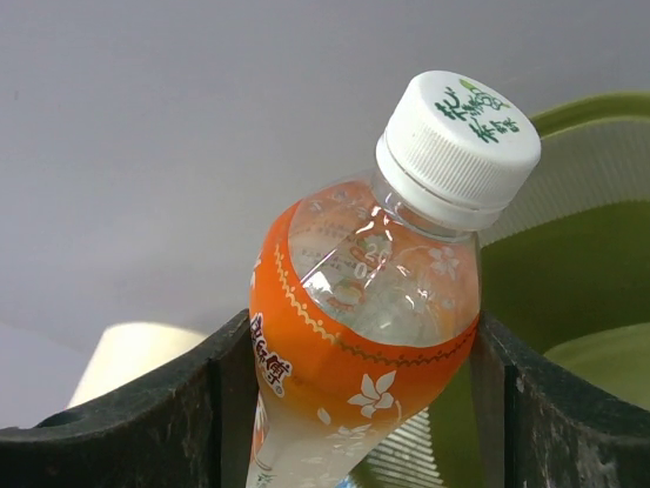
Input: What distance is point column 292, row 283 from the camera at?
(A) 65 millimeters
(B) 118 millimeters
Output: B
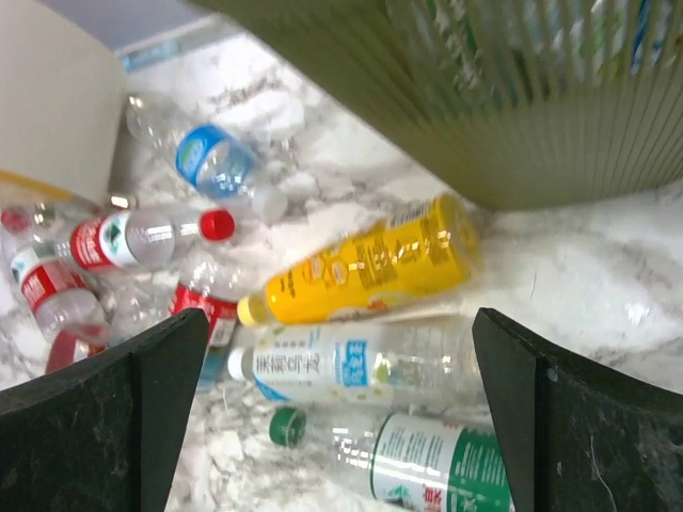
Input: What distance is point column 644, row 32 from the camera at?
(A) 65 millimeters
(B) 129 millimeters
Output: B
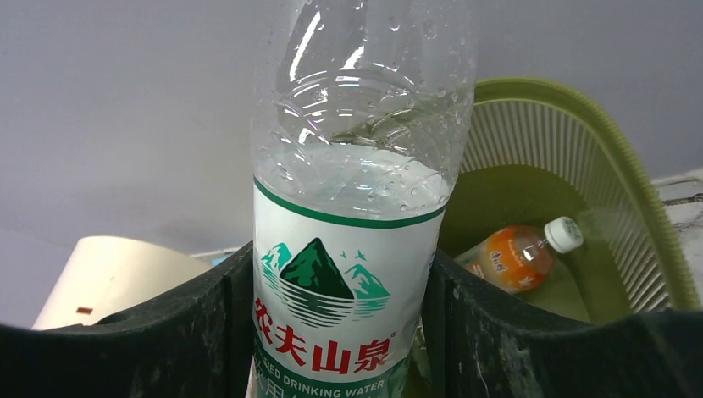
Input: What distance is point column 385, row 218 from the camera at?
(A) 89 millimeters
(B) 60 millimeters
Output: A
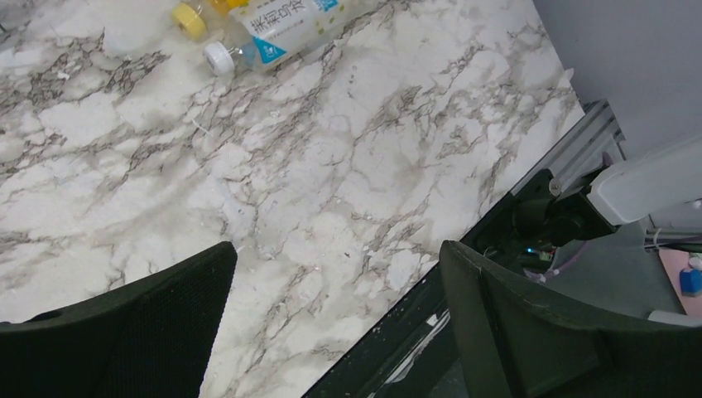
Input: What distance is point column 473, row 55 from the camera at?
(A) 535 millimeters
(B) 1051 millimeters
(C) 2066 millimeters
(D) 272 millimeters
Output: A
